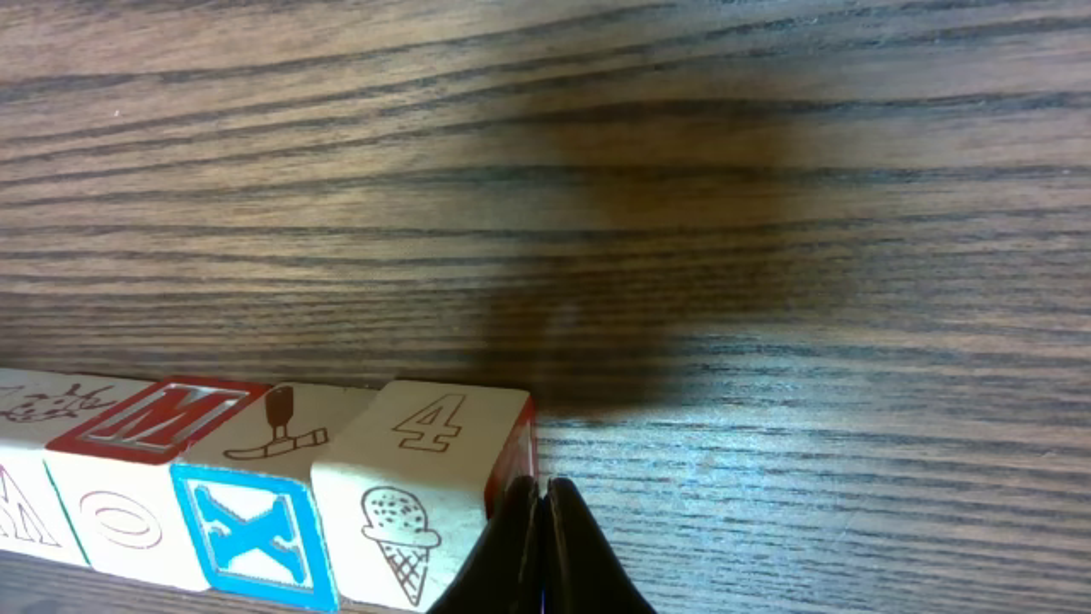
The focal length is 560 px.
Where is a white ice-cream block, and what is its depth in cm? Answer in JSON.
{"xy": [418, 466], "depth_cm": 8.9}
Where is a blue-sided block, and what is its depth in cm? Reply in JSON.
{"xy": [248, 510], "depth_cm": 9.8}
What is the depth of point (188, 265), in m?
0.118
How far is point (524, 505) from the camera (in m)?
0.081
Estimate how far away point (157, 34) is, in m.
0.101
